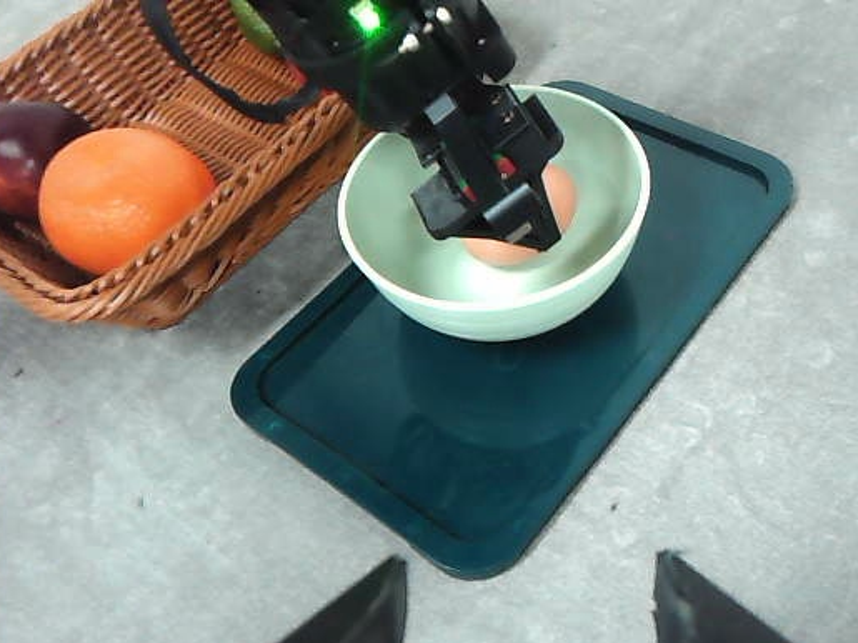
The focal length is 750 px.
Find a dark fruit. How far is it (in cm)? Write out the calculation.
Position in the image: (22, 132)
Edges: (34, 102), (34, 217)
Apparent size = 217 − 102 = 115 px
Real size ≈ 5.7 cm
Distance from the camera = focal length × real size ÷ apparent size = 750 × 5.7 ÷ 115 = 37.2 cm
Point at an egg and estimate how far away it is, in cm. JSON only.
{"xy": [500, 257], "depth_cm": 35.7}
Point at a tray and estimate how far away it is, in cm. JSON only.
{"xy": [463, 440], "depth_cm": 32.7}
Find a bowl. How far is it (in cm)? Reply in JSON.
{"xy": [440, 304], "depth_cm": 29.5}
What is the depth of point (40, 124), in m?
0.370
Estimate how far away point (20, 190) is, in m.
0.366
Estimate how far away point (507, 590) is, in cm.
29.6
